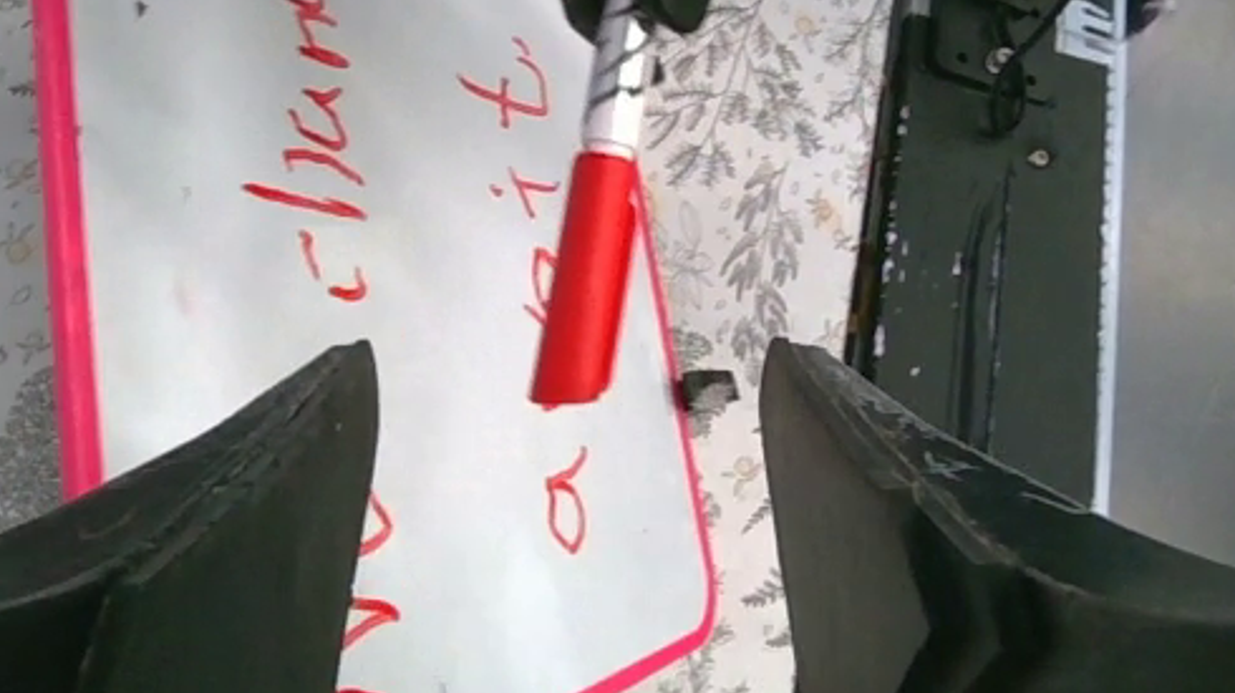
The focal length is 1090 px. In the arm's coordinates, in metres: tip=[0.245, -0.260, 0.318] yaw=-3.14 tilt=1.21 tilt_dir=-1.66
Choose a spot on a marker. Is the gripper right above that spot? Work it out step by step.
Marker: at (585, 303)
Where the gripper would land: (534, 400)
Error right in the image ≈ 0.007 m
Error up in the image ≈ 0.015 m
Image right, in the arm's axes = (cos(yaw), sin(yaw)) = (cos(-3.14), sin(-3.14)) = (-1.000, -0.002)
Image up, in the arm's axes = (-sin(yaw), cos(yaw)) = (0.002, -1.000)
Move = error right × image right + error up × image up = 0.007 × (-1.000, -0.002) + 0.015 × (0.002, -1.000) = (-0.007, -0.015) m
Target = tip + move = (0.245, -0.260) + (-0.007, -0.015) = (0.238, -0.275) m
Distance to move = √((-0.007)² + (-0.015)²) = 0.017 m
Lined up (within 0.02 m)? 0.017 < 0.02, so yes
